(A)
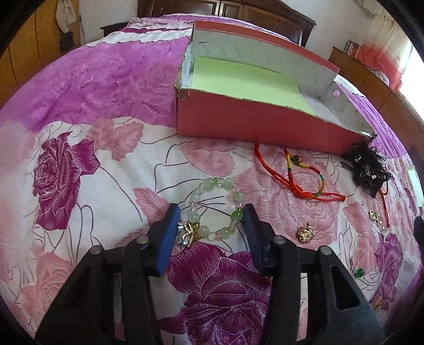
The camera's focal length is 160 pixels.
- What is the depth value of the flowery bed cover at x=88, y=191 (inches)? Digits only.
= 3
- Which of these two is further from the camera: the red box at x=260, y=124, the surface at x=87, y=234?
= red box at x=260, y=124
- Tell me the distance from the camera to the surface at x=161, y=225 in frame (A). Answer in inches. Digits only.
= 3
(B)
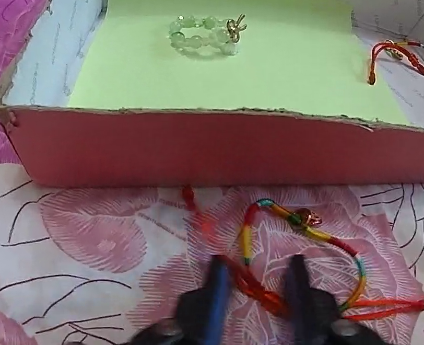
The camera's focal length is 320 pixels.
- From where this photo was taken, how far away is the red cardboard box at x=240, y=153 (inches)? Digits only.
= 4
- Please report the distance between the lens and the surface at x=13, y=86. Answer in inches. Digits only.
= 4
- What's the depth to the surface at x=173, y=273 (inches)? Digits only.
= 4
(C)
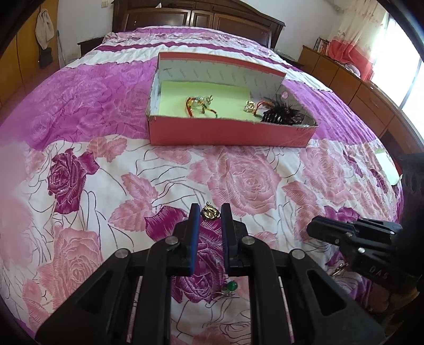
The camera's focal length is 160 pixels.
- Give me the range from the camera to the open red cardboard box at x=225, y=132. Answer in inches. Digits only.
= 8
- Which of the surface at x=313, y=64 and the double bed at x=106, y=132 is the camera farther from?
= surface at x=313, y=64
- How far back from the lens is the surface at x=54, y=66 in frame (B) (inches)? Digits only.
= 5
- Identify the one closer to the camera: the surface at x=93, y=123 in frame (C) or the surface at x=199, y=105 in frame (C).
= surface at x=93, y=123 in frame (C)
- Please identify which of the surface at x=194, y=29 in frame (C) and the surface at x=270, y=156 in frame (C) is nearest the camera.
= surface at x=270, y=156 in frame (C)
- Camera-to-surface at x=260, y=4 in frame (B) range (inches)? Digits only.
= 8
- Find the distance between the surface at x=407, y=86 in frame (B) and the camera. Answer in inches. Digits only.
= 8
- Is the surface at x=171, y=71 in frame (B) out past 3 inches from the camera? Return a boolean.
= true
